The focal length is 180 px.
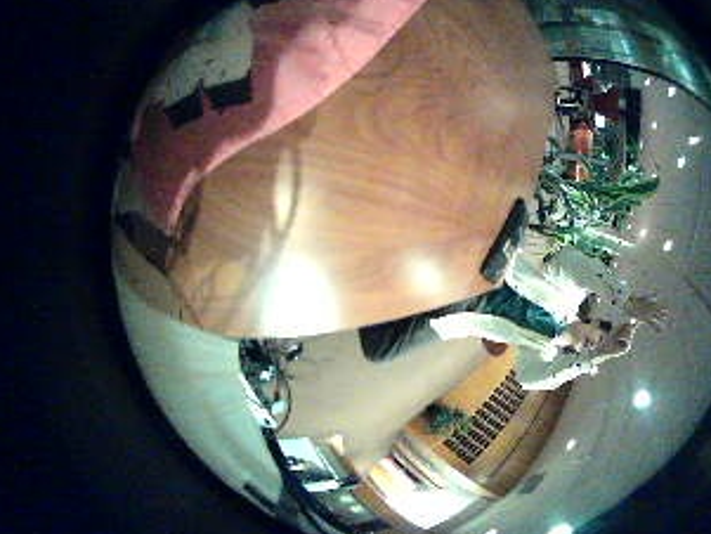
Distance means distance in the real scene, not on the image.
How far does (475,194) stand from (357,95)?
158mm

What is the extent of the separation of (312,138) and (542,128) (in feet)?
1.33

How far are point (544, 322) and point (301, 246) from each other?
844 mm

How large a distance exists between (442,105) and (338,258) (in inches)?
5.95

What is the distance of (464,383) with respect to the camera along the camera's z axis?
3.64m

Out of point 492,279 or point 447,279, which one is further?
point 492,279

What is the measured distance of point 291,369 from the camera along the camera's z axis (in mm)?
1254

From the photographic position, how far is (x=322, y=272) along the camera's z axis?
0.14 metres

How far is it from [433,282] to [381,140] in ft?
0.51

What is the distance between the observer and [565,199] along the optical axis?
283mm

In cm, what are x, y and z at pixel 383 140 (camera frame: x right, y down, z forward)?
(1.3, -8.5, 10.3)

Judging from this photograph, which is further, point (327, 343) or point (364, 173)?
point (327, 343)

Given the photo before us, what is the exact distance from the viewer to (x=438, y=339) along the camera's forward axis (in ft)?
2.45

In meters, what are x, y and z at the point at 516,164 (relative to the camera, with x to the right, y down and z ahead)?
(0.222, -0.148, 0.154)

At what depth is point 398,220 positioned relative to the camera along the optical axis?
5.41 inches

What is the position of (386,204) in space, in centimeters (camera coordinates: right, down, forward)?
(2.1, -4.6, 12.7)

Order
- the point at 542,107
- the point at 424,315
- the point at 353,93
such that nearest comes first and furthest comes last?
the point at 353,93
the point at 542,107
the point at 424,315

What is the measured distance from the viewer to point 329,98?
81mm

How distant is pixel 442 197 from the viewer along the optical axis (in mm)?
141

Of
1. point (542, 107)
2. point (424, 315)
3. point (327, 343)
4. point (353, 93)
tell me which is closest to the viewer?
point (353, 93)

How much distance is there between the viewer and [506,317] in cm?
53.3

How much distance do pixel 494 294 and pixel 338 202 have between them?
2.454ft
